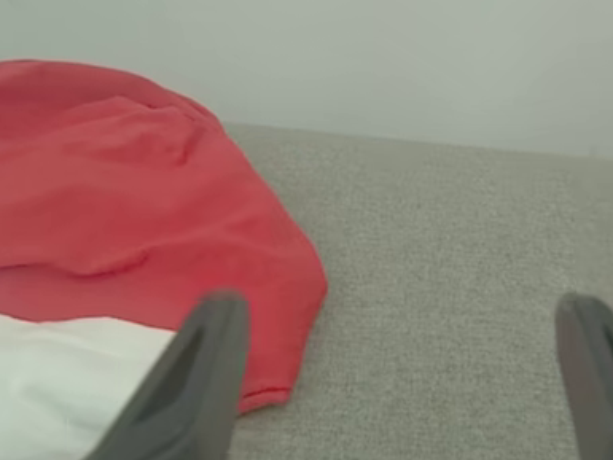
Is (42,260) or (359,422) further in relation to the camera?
(42,260)

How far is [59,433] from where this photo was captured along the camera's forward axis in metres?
0.203

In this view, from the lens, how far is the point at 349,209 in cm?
34.5

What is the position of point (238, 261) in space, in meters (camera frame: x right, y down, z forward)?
(-0.022, 0.011, 0.266)

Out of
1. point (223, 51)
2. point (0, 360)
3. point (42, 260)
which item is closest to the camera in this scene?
point (0, 360)

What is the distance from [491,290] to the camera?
0.287 meters

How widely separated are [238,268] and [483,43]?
1.256ft

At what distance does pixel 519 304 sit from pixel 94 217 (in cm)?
15.5

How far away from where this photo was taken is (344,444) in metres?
0.222

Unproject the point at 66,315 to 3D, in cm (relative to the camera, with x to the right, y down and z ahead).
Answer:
(-7.4, 2.7, 24.4)

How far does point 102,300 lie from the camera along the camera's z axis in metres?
0.250

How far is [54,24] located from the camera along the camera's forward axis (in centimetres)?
61.1

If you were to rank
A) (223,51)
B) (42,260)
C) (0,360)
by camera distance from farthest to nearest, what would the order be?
(223,51) → (42,260) → (0,360)

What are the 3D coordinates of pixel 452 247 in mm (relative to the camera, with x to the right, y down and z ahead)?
(61, 7, 314)

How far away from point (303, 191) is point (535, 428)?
171 millimetres

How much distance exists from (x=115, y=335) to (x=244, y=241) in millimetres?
67

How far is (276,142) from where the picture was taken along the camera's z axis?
16.51 inches

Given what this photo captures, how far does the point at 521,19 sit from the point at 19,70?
0.355 m

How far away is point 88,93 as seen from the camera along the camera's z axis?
38.5 cm

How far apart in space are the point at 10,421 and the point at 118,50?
456 millimetres

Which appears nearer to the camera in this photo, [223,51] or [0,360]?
[0,360]

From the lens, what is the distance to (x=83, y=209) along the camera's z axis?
27.8 cm
